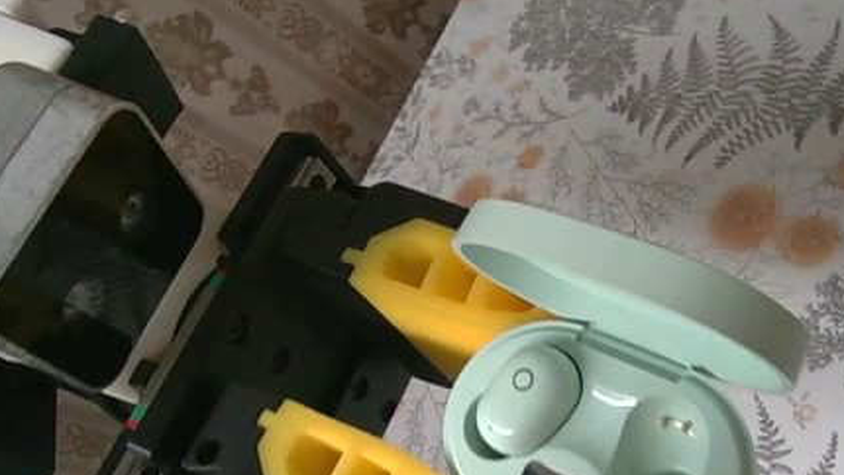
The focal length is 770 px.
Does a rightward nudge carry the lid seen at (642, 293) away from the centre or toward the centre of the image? away from the centre
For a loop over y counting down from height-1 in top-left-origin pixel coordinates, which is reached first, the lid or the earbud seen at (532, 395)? the earbud
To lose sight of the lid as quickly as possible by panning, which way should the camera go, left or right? left
